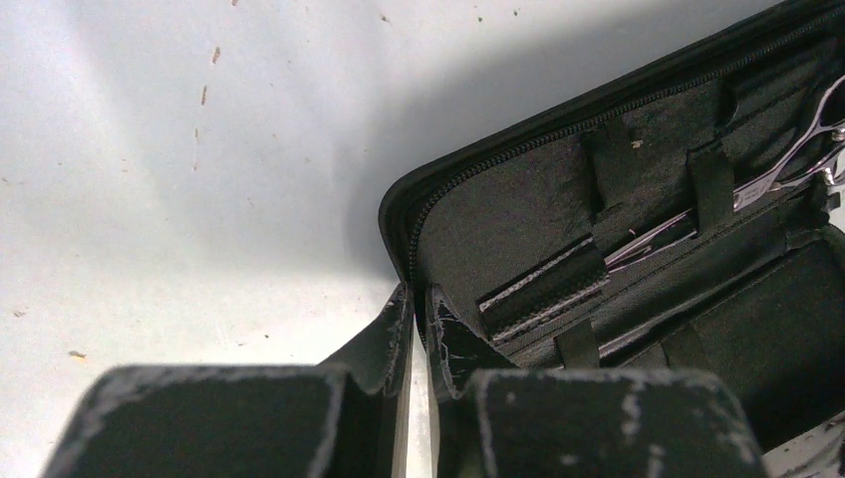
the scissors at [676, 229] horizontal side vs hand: right
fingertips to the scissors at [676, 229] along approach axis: 4 centimetres
